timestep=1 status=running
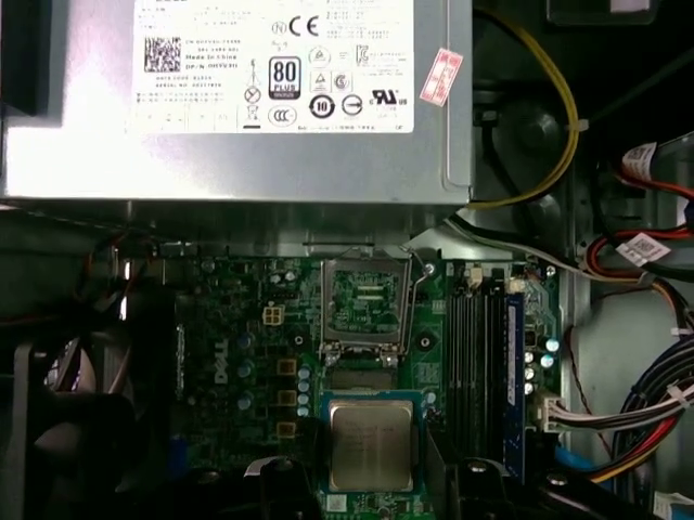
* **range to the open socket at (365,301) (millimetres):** 256
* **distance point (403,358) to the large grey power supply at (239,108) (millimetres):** 178
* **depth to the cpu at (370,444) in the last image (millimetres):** 149
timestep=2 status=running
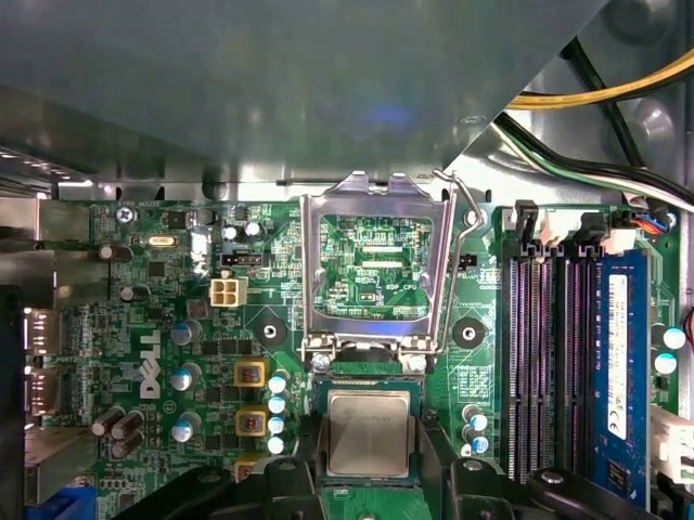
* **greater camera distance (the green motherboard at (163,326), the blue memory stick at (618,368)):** green motherboard
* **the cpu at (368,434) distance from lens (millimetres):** 154
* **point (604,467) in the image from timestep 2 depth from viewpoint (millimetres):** 147
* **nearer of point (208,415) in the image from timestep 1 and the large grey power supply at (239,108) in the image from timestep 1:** large grey power supply at (239,108) in the image from timestep 1
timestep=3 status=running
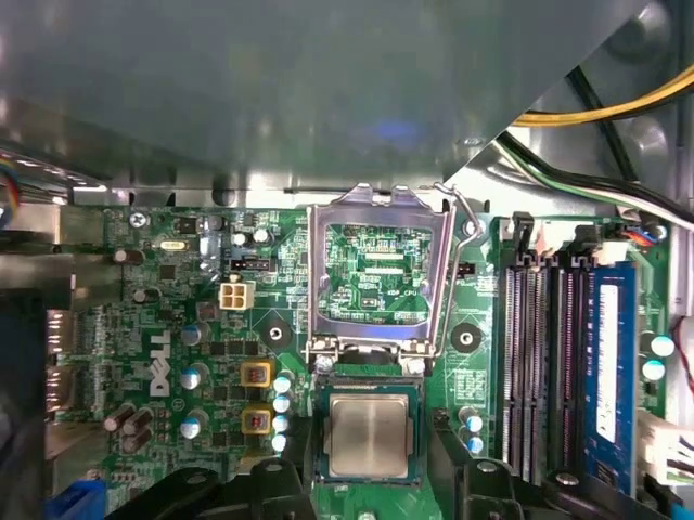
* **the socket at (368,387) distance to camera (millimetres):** 165
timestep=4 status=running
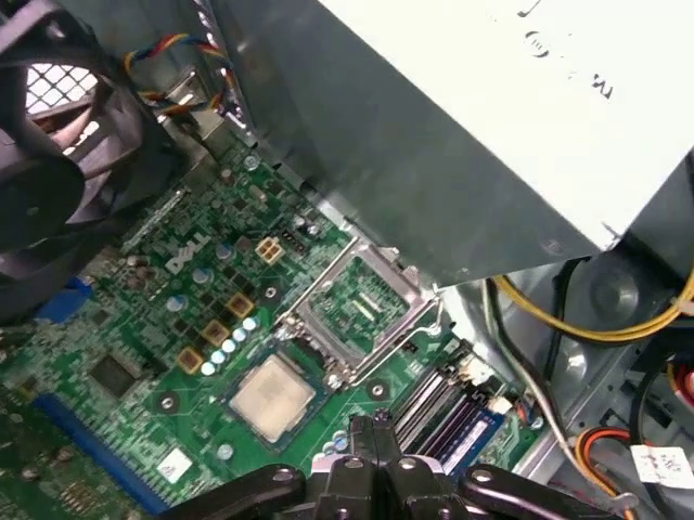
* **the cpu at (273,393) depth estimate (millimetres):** 211
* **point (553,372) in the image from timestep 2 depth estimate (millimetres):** 160
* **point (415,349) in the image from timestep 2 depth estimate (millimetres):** 160
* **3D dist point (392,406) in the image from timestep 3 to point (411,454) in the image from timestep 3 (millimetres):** 20
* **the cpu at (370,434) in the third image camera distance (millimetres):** 162
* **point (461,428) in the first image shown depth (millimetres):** 251
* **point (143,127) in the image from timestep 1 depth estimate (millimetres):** 117
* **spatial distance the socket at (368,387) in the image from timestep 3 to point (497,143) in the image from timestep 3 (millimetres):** 104
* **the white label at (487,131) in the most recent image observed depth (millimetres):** 91
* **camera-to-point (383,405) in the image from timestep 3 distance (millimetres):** 163
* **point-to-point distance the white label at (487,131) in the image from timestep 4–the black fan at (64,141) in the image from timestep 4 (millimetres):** 126
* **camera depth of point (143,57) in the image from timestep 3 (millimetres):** 64
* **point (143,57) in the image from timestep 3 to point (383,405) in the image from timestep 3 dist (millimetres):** 138
